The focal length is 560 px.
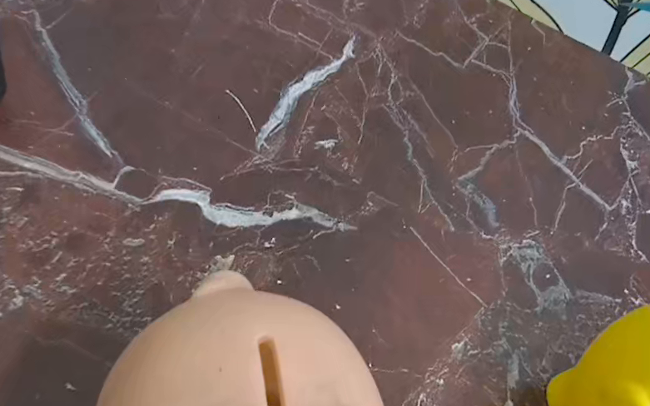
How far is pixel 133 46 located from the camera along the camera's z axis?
357 millimetres

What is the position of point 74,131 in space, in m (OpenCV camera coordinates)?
(-0.139, -0.036, 0.308)

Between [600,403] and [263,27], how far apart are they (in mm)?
297

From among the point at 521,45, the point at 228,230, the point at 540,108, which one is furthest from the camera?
the point at 521,45

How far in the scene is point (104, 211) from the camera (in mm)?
284

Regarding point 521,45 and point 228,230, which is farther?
point 521,45

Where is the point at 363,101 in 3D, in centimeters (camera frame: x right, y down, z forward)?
(2.4, -6.1, 38.9)

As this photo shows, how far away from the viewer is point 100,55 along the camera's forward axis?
34.5cm

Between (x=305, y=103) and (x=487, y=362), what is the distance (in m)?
0.186

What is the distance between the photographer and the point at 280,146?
0.345 metres

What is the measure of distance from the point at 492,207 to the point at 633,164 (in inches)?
5.47

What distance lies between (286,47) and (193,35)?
63 mm

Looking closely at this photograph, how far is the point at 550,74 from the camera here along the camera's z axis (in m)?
0.467

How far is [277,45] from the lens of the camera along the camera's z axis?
396 millimetres

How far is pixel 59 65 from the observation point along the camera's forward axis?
1.088 feet

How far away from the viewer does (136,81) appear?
1.118 feet

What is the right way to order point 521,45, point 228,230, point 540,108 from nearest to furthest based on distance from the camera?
point 228,230, point 540,108, point 521,45

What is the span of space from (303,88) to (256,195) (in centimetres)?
9.2

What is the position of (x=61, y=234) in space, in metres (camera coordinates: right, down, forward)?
(-0.132, 0.015, 0.270)

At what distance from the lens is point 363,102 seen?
15.27 inches

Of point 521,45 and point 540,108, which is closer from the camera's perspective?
point 540,108

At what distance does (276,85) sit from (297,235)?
0.356 feet
